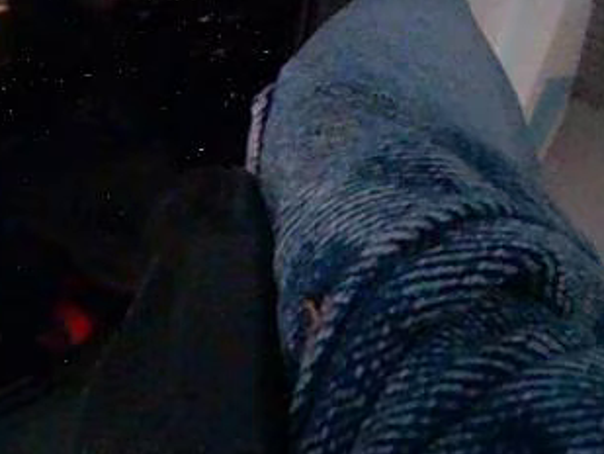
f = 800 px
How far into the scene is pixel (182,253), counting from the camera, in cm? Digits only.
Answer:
7.1
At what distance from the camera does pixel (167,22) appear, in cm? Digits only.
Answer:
56.4
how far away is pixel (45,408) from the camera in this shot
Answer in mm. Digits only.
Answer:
407
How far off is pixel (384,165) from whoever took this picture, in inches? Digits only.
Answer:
2.8
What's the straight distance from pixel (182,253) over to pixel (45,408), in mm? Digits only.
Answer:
368
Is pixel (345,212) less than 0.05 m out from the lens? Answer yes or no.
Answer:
No
